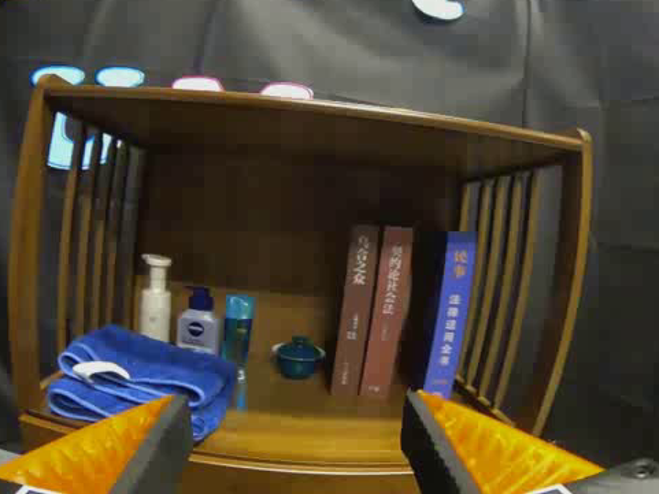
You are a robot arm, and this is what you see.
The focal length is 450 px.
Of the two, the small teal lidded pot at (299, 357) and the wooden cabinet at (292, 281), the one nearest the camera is the small teal lidded pot.
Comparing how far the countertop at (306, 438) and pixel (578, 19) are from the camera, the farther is pixel (578, 19).
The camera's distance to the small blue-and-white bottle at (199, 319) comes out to 606 millimetres.
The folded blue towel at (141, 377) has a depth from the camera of 426 millimetres.
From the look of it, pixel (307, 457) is 402 millimetres from the camera.
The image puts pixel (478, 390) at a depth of 549 millimetres.
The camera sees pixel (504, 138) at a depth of 407 millimetres.
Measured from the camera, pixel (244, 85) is 1126 millimetres away.
